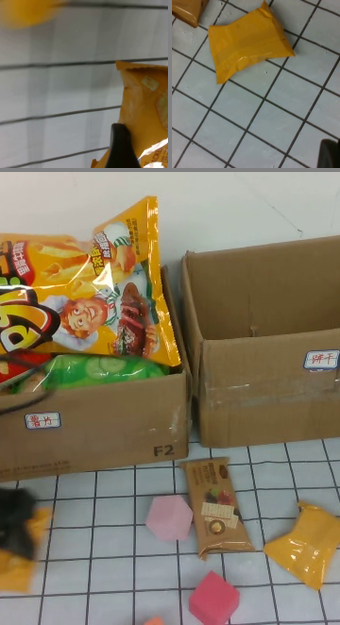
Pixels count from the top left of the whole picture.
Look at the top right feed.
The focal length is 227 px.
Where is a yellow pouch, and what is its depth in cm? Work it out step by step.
Pixel: (247, 45)
Endpoints: (211, 54), (282, 26)
Span in the image = sqrt((282 - 211)**2 + (54 - 26)**2) = 76 px
Physical span ~ 8.4 cm
Distance = focal length * physical span / span in the image = 227 * 8.4 / 76 = 25.1 cm
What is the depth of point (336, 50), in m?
0.249
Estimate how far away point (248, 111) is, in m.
0.251
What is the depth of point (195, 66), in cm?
26.9
